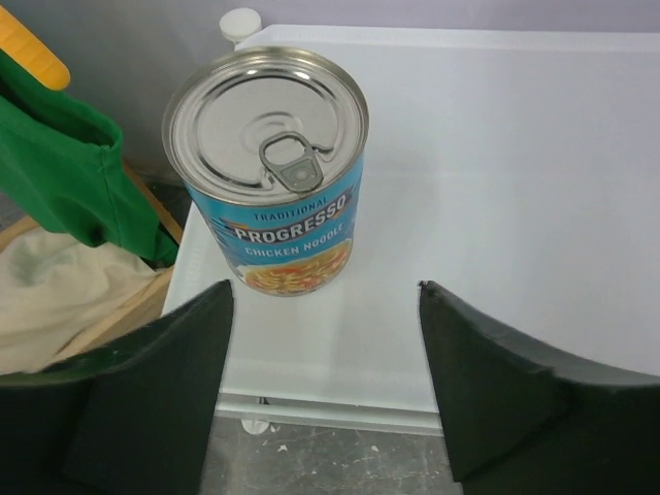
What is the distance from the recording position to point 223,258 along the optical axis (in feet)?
0.831

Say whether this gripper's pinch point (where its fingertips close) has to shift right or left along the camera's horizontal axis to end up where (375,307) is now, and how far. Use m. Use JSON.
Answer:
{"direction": "right", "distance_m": 0.029}

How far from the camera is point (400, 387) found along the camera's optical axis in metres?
0.216

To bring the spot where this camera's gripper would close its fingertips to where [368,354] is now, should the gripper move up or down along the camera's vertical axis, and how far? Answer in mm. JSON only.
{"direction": "down", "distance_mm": 42}

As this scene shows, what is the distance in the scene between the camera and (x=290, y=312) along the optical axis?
237 millimetres

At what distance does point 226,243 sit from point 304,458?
388 mm

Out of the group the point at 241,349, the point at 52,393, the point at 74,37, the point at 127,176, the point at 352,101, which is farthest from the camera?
the point at 74,37

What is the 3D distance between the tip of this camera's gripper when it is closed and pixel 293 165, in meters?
0.052

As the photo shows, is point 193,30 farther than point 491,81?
Yes

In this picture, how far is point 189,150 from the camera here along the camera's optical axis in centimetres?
16.0

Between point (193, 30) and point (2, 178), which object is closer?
point (193, 30)

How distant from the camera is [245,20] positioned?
0.340m

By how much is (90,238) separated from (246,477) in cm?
33.6

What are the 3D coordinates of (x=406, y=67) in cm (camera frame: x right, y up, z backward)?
(6.1, 14.5, -32.0)

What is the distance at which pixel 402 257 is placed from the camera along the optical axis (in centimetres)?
25.0

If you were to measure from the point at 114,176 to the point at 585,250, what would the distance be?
0.372 meters

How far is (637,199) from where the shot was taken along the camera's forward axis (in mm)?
260

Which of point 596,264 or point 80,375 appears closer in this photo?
point 80,375

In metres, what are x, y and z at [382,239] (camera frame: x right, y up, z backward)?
(0.033, 0.006, -0.257)

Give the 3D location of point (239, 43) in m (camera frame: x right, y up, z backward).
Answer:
(-0.075, 0.172, -0.335)

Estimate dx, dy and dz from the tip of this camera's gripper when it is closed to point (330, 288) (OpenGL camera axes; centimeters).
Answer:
(0.2, -0.7, -9.3)

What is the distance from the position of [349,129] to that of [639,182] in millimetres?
223

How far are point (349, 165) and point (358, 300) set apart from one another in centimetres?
10.2

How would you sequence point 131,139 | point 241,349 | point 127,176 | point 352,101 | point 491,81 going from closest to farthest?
1. point 352,101
2. point 241,349
3. point 491,81
4. point 127,176
5. point 131,139

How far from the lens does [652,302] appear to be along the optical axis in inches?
9.07

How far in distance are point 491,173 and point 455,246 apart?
6.4cm

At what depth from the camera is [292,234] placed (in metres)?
0.175
